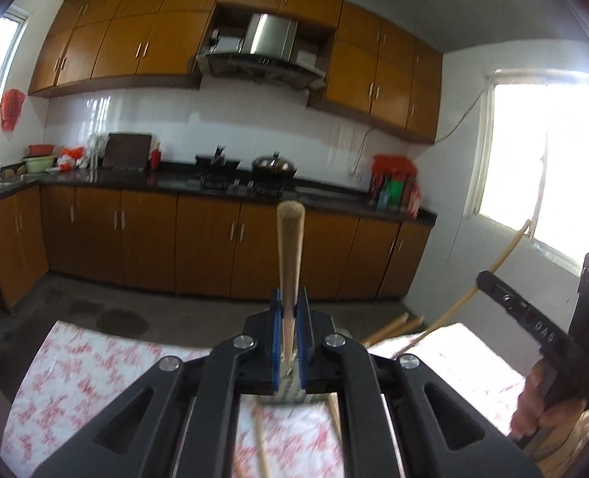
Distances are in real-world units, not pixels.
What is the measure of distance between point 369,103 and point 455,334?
159.7cm

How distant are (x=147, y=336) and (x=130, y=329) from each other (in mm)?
123

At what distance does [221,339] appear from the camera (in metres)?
1.25

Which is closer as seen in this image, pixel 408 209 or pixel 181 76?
pixel 181 76

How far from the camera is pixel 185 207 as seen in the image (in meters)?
1.28

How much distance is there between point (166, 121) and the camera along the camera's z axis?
1530mm

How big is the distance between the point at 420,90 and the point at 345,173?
1058 mm

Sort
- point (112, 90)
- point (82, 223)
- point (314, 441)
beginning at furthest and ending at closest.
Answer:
point (112, 90)
point (82, 223)
point (314, 441)

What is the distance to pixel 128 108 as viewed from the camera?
4.568 feet

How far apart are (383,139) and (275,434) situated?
2.33m

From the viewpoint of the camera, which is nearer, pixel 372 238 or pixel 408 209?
pixel 372 238

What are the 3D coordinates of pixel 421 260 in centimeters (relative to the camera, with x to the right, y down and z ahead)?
(111.6, 19.3, 190.9)

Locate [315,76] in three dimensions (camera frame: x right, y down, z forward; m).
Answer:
(0.145, -1.064, 1.315)

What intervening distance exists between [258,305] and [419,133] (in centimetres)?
190.9

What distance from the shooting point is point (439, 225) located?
1747 mm

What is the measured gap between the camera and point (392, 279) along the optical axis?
1895mm

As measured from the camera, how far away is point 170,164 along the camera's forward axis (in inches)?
64.42

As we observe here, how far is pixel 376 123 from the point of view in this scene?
1782mm

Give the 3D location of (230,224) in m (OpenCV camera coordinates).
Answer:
(-0.376, -0.084, 1.392)

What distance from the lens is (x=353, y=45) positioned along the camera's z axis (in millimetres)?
1326

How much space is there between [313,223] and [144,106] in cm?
163.0

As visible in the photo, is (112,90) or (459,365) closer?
(459,365)

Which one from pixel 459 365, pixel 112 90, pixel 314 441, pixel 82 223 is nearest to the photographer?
pixel 314 441
